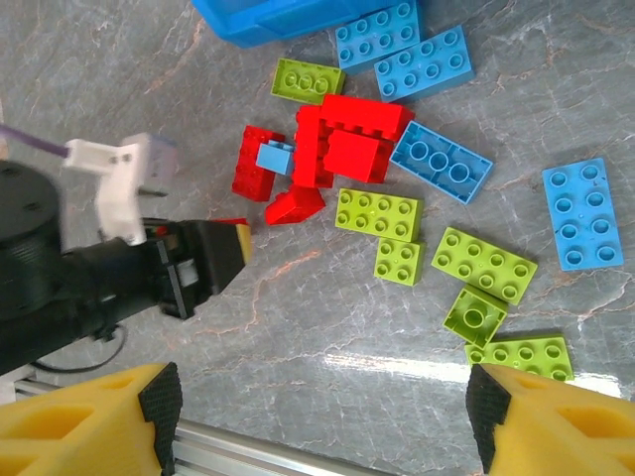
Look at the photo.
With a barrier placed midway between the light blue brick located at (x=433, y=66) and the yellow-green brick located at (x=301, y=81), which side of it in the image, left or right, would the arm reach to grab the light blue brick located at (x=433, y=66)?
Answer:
right
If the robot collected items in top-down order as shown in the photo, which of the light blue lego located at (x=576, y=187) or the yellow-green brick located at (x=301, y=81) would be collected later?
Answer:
the light blue lego
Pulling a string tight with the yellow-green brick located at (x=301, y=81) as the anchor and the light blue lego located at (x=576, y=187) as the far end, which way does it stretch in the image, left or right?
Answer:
right
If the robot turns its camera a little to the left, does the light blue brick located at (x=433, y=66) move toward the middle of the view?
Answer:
no
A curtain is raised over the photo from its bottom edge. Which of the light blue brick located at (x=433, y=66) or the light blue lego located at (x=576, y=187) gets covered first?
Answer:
the light blue lego
